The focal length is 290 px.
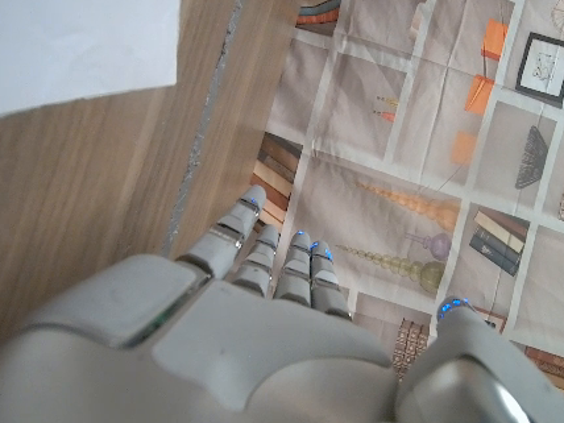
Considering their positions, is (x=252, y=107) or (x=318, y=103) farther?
(x=318, y=103)

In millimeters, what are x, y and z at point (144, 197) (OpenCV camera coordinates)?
(-98, -9, 230)

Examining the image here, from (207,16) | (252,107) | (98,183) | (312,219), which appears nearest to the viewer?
(98,183)

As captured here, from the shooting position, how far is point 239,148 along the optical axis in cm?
42.6

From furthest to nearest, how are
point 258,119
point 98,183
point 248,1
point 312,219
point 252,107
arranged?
point 312,219
point 258,119
point 252,107
point 248,1
point 98,183

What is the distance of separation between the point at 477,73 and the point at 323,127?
0.991ft

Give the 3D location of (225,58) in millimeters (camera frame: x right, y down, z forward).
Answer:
(-52, -137, 306)

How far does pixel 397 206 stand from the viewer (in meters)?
0.527

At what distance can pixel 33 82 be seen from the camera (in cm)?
13.1

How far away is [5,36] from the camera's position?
0.118 meters

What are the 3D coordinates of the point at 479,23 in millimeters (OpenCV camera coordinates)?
(366, -322, 520)

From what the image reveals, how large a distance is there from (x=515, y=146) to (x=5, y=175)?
67.3 cm

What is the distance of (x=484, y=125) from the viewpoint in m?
0.517

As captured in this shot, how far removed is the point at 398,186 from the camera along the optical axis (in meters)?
0.528

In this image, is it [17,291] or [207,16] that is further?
[207,16]

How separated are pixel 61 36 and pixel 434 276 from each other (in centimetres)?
56.2

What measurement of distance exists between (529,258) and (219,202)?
1.853 feet

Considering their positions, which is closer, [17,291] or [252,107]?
[17,291]

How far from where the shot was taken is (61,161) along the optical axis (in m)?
0.154

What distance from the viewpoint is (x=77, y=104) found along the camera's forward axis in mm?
154

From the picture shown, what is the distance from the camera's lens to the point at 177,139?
0.832 feet

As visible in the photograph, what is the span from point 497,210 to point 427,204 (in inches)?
5.30

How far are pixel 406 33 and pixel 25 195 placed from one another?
599 mm
